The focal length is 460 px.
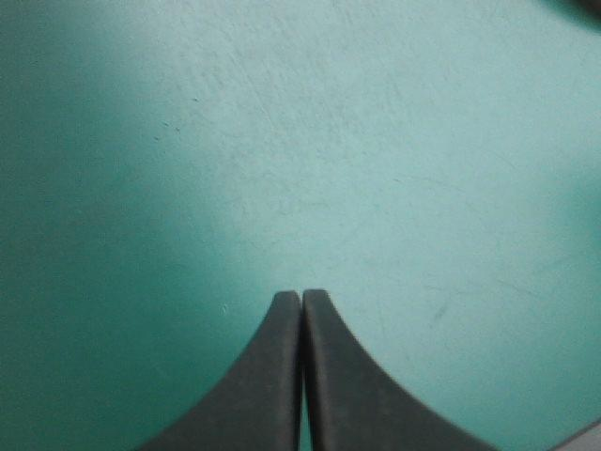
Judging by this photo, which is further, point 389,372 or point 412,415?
point 389,372

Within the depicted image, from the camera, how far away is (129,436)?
283 millimetres

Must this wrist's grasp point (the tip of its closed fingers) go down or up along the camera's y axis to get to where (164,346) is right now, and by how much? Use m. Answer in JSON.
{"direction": "down", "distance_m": 0.061}

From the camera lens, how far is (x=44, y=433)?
28.3 centimetres

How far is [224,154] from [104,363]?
16.0 cm

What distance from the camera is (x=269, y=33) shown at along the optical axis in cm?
37.6

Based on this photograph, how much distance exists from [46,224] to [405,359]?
10.15 inches

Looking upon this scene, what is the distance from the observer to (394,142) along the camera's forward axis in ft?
1.135

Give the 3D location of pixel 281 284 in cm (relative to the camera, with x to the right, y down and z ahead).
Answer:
(-1.1, 5.5, 31.2)

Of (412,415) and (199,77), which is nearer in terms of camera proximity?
(412,415)

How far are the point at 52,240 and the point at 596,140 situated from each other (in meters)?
0.396

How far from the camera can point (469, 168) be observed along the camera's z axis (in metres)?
0.340

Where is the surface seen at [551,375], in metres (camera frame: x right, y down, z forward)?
(0.160, 0.109, 0.296)

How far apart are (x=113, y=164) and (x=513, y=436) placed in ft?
1.044

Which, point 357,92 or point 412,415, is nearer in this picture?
point 412,415

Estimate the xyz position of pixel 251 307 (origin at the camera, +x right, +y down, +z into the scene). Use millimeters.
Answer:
(-30, 70, 307)

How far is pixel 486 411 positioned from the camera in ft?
0.948

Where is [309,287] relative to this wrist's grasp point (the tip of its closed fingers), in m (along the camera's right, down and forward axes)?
(0.007, 0.025, 0.192)

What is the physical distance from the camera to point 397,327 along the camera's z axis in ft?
0.998

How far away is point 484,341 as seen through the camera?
30.2cm

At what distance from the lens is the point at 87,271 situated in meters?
0.314

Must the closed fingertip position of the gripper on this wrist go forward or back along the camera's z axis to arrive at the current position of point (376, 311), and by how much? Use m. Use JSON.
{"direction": "forward", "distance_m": 0.187}

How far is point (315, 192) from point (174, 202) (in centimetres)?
10.0

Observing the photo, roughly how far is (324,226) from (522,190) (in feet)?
0.474

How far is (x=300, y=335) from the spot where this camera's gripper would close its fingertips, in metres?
0.023
